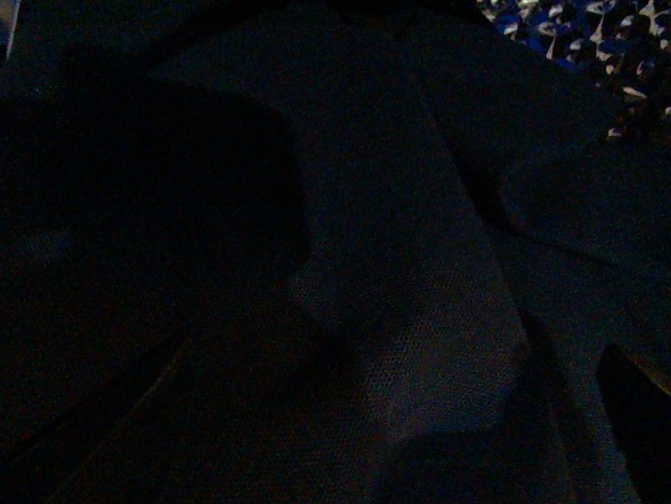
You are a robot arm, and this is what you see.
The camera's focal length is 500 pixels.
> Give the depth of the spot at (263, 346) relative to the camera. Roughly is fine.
About 4 in
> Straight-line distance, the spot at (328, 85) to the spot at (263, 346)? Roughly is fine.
About 3 in
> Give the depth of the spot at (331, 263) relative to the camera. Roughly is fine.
About 5 in
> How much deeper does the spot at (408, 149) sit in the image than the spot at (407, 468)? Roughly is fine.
About 1 in
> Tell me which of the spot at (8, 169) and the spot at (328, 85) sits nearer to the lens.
The spot at (8, 169)
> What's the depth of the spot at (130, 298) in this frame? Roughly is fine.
About 4 in
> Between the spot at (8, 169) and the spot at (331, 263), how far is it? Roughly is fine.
About 3 in
